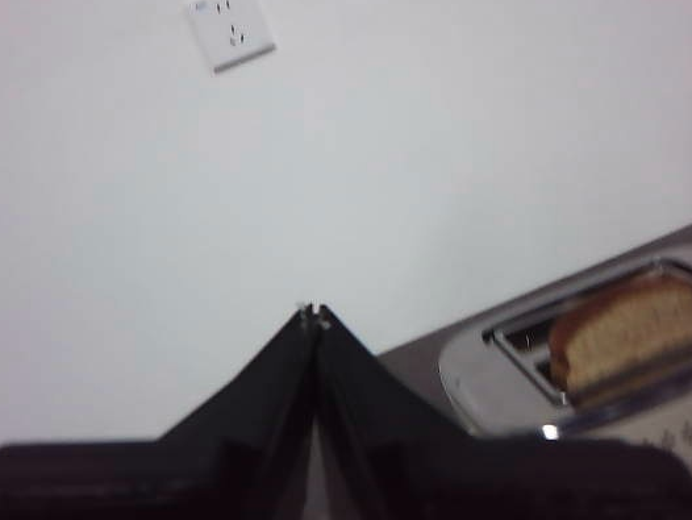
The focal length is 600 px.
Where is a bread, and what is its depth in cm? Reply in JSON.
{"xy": [647, 316], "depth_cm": 36.6}
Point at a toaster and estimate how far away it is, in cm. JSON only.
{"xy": [665, 404], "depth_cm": 35.4}
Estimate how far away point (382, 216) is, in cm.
82.2
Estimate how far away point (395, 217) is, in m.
0.824
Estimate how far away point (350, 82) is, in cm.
78.4
